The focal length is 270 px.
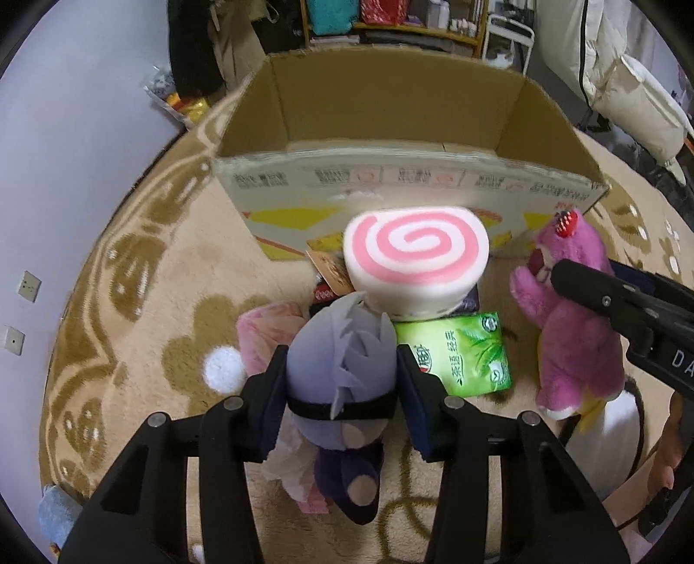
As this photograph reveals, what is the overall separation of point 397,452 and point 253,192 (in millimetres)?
180

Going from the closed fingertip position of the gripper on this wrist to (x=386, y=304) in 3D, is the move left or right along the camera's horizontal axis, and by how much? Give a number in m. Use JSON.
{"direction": "right", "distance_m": 0.023}

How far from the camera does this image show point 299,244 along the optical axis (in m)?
0.182

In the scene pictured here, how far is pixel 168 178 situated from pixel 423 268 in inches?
13.01

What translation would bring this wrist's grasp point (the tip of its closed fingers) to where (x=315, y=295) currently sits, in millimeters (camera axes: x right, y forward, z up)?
(-18, 41, 27)

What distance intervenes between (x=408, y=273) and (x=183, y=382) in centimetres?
17.3

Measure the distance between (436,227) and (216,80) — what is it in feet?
3.626

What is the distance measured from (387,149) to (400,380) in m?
0.095

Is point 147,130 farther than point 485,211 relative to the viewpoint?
Yes

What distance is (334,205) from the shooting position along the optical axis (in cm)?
14.1

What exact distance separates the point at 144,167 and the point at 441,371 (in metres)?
1.293

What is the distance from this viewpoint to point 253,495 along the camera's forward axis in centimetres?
13.1

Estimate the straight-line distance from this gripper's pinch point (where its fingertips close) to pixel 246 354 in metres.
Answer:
0.065

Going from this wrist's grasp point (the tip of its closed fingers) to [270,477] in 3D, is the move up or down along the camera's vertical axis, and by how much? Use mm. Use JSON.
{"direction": "down", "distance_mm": 75}

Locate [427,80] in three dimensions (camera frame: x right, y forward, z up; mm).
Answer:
(75, 179, 180)

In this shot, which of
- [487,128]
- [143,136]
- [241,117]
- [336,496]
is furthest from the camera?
[143,136]

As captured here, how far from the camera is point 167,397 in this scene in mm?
158

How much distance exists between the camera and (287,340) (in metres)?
0.152

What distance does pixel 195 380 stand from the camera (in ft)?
0.540

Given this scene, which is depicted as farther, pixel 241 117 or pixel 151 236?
pixel 151 236

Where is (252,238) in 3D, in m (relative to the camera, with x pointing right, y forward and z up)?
(-0.078, 0.220, 0.038)

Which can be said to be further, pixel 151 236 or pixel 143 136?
pixel 143 136

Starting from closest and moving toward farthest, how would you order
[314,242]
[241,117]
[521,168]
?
[521,168]
[241,117]
[314,242]

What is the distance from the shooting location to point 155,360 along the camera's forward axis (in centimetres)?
17.1

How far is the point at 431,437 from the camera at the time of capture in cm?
6.2

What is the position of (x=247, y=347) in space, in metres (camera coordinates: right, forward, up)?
(-0.059, 0.155, -0.040)

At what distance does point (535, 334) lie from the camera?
0.578 feet
